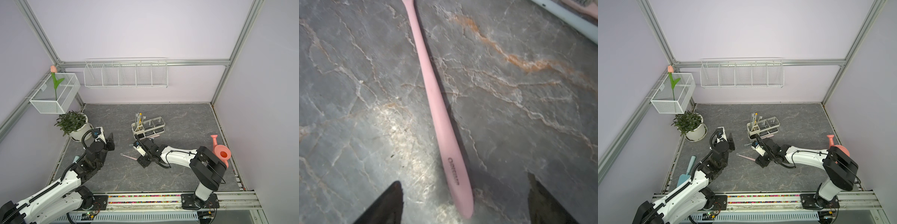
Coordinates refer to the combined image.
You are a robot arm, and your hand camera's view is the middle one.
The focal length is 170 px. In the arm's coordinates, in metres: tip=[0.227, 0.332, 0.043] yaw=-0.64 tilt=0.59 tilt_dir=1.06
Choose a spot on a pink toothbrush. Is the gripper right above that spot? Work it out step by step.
Pink toothbrush: at (430, 85)
Where the gripper would land: (468, 174)
Offset right in the image ≈ -0.030 m
Offset up in the image ≈ 0.062 m
Image right, in the arm's axes = (cos(yaw), sin(yaw)) = (cos(-0.64), sin(-0.64)) = (0.802, -0.597)
Image up, in the arm's axes = (-sin(yaw), cos(yaw)) = (0.597, 0.802)
Move = offset right · image right + offset up · image up = -0.030 · (0.802, -0.597) + 0.062 · (0.597, 0.802) = (0.013, 0.068) m
Target = tip + move = (0.227, 0.332) + (0.013, 0.068) = (0.240, 0.400) m
Length of the move = √(0.013² + 0.068²) = 0.069 m
Lined up (within 0.02 m)? 0.069 ≥ 0.02, so no
